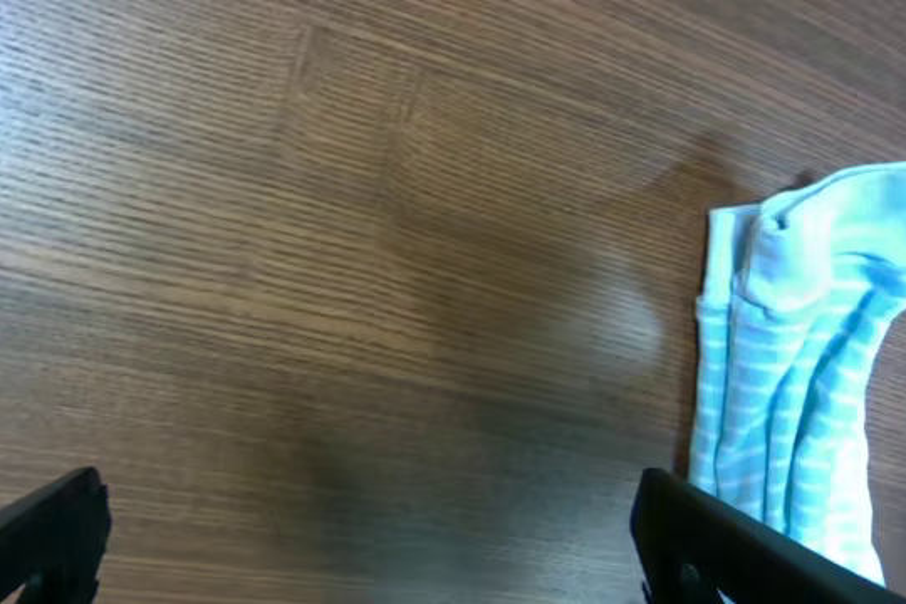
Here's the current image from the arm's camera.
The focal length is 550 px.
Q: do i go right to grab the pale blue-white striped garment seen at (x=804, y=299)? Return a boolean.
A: True
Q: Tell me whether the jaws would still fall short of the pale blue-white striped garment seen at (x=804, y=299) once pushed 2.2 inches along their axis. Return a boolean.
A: True
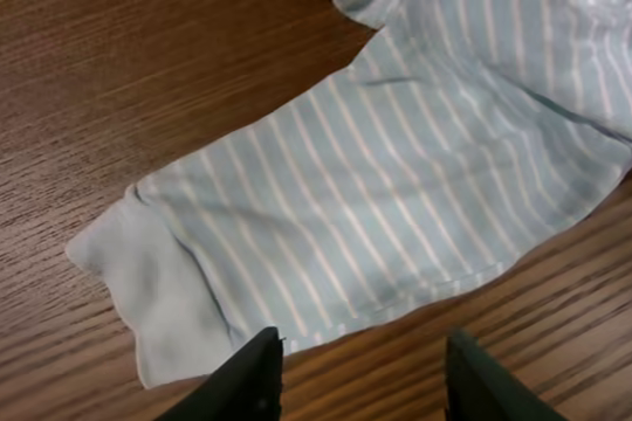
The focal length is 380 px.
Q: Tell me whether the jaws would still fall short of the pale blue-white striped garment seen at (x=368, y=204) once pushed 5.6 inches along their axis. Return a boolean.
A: False
